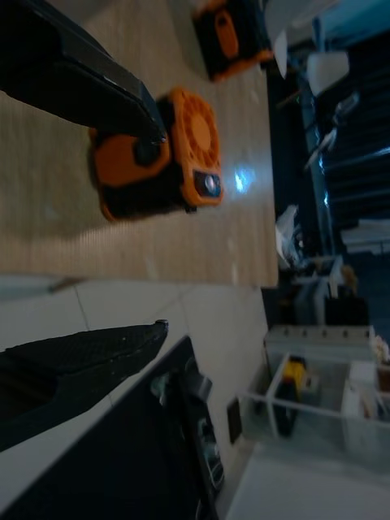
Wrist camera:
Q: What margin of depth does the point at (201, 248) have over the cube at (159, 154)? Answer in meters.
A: 0.163
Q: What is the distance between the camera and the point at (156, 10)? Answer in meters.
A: 0.330
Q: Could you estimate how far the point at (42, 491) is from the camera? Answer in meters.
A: 0.856
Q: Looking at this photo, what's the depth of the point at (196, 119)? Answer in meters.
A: 0.215
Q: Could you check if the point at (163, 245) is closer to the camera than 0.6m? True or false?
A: true
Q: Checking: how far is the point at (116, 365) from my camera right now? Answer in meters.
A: 0.077
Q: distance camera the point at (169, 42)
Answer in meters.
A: 0.349
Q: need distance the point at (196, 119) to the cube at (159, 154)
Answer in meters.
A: 0.038
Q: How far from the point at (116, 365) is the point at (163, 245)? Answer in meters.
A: 0.229
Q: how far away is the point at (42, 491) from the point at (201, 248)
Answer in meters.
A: 0.902
